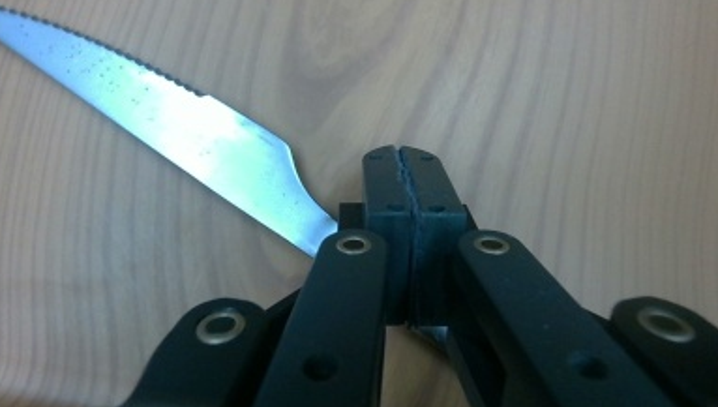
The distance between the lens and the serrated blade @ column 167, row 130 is 11.3 cm.
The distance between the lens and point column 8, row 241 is 11.1 cm.
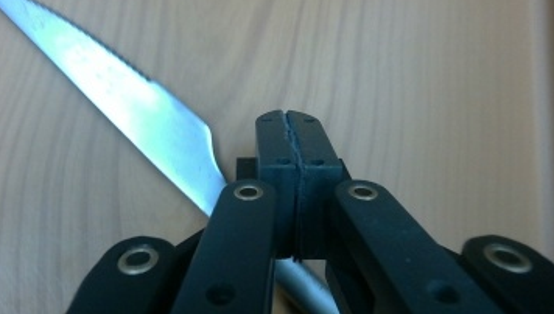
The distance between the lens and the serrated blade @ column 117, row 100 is 11.7 cm.
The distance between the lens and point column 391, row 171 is 12.7 cm.
